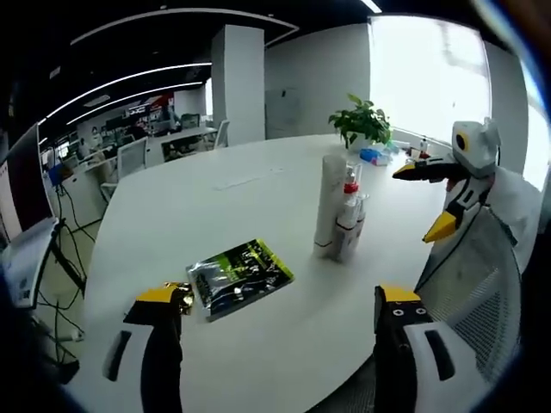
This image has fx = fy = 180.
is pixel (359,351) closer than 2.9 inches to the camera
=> no
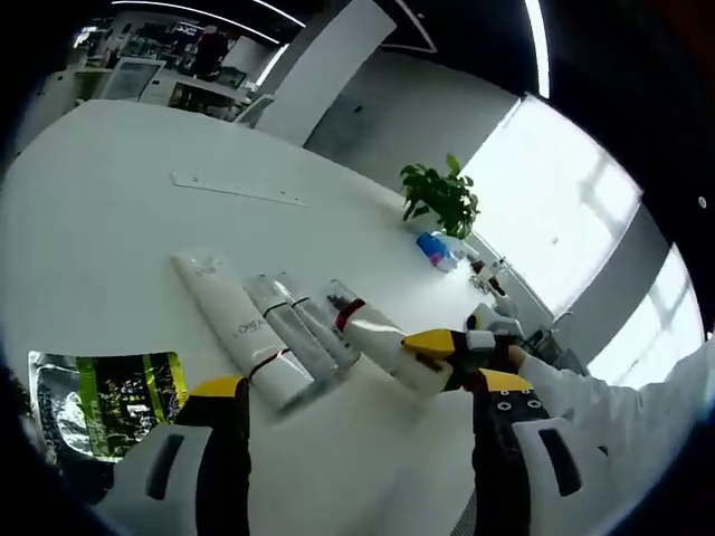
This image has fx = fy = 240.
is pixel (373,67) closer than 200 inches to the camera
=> yes
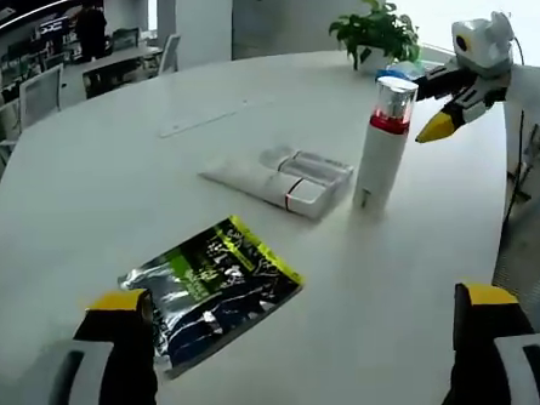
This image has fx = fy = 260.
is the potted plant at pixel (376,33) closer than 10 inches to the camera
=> no
